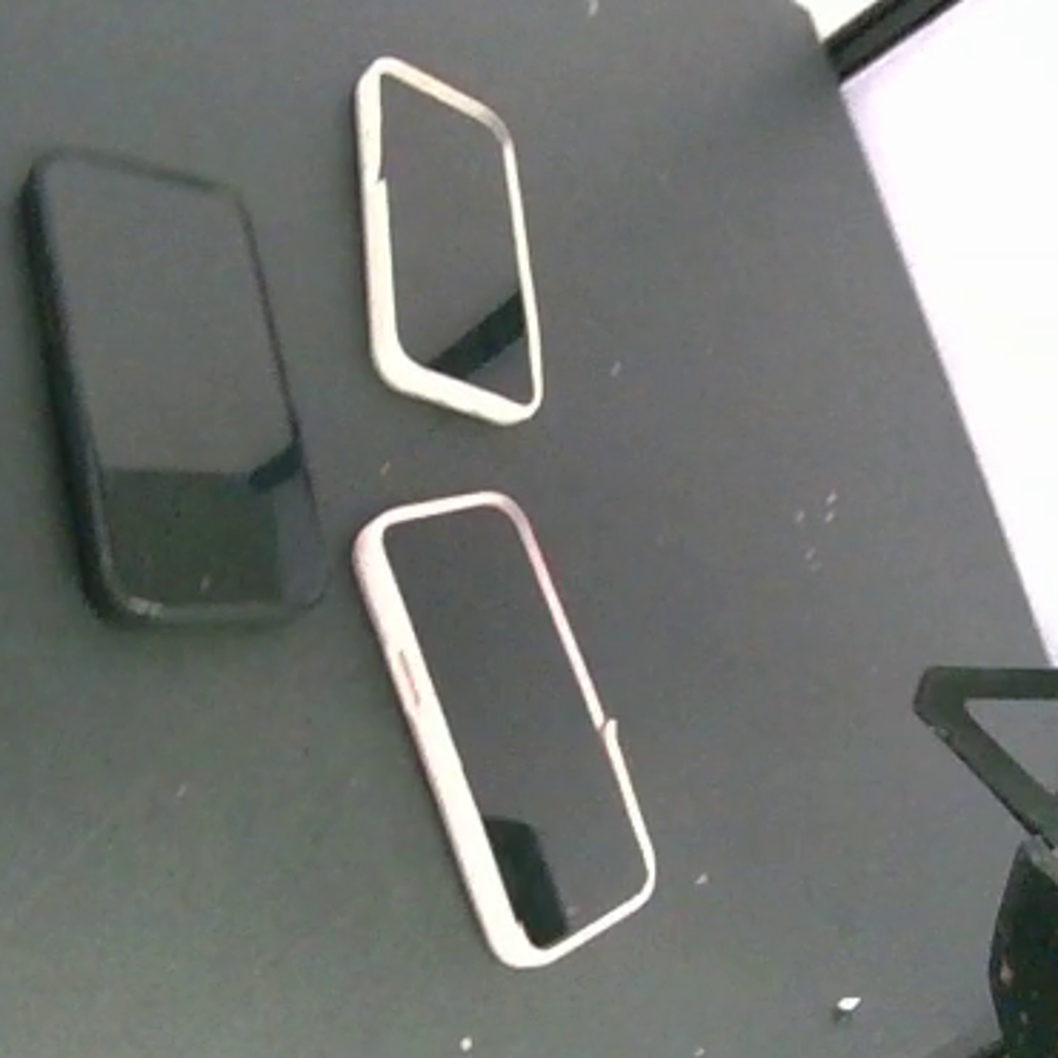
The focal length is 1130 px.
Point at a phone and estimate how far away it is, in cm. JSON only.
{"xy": [513, 730], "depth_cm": 38.6}
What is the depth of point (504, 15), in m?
0.556
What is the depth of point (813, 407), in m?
0.623
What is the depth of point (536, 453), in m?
0.449
